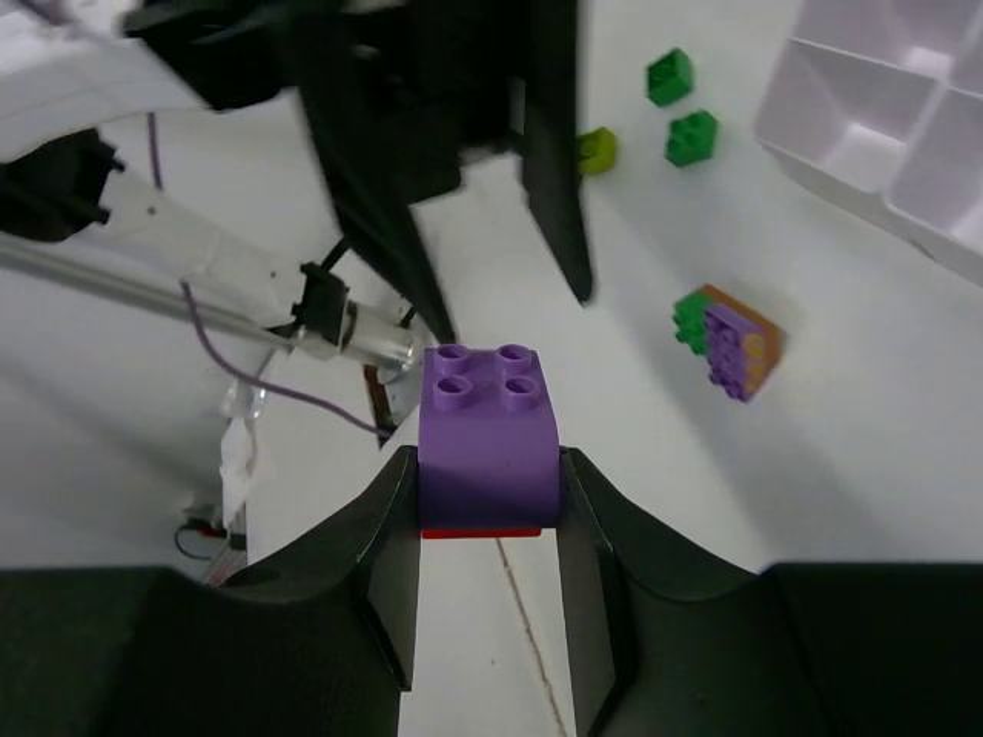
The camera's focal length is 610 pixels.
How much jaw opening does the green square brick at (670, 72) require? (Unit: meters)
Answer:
Looks like 0.041 m.
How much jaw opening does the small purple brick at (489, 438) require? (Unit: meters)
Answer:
Looks like 0.031 m.
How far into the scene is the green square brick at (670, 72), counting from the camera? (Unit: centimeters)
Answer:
It's about 48.0 cm away.
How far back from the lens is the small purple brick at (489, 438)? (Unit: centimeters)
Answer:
It's 13.4 cm away.
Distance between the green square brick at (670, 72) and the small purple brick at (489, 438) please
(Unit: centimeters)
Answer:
I'd say 45.2 cm.
